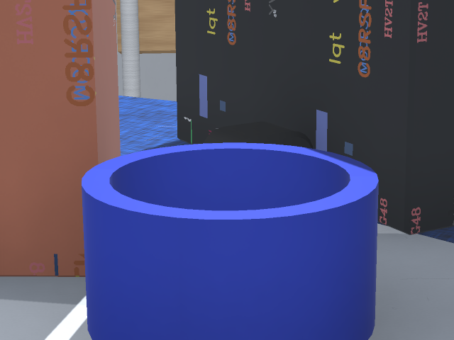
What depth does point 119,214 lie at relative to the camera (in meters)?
0.33

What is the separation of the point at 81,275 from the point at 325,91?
145 mm

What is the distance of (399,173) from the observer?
17.99 inches

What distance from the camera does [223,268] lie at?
320 mm

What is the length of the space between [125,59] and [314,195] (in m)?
1.43

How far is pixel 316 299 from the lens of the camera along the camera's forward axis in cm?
33.0

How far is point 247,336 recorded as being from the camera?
1.068 ft

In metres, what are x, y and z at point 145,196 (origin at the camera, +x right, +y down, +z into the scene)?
(-0.028, 0.009, 0.389)

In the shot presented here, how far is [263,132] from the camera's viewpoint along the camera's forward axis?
1.594 feet

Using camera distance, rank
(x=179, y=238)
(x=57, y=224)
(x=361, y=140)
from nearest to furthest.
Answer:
(x=179, y=238)
(x=57, y=224)
(x=361, y=140)

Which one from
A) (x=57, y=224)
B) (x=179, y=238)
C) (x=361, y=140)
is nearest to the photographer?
(x=179, y=238)

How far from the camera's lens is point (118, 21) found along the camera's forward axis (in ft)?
5.86

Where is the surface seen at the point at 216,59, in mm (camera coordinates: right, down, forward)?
(-6, -56, 576)

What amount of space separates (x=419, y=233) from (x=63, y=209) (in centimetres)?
14.7

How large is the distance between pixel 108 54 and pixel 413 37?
0.381 ft

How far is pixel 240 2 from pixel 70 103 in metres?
0.17

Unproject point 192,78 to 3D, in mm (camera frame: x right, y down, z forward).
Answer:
(-18, -48, 601)

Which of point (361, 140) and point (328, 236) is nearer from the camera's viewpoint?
point (328, 236)

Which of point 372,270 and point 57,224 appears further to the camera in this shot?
point 57,224

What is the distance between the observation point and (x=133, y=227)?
0.33 meters

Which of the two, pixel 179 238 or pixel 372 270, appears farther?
pixel 372 270

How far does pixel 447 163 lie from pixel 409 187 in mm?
20

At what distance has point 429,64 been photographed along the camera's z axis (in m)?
0.44
